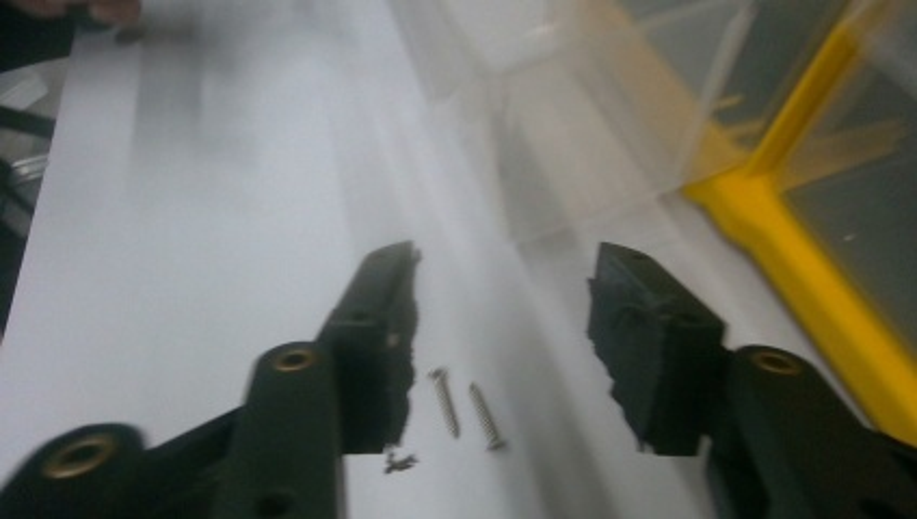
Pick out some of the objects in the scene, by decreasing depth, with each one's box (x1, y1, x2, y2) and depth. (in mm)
- metal screw: [428, 368, 458, 437]; 178 mm
- metal screw: [469, 383, 506, 450]; 173 mm
- small dark metal piece: [385, 450, 417, 474]; 165 mm
- yellow frame: [683, 26, 917, 445]; 140 mm
- clear plastic box: [389, 0, 755, 240]; 121 mm

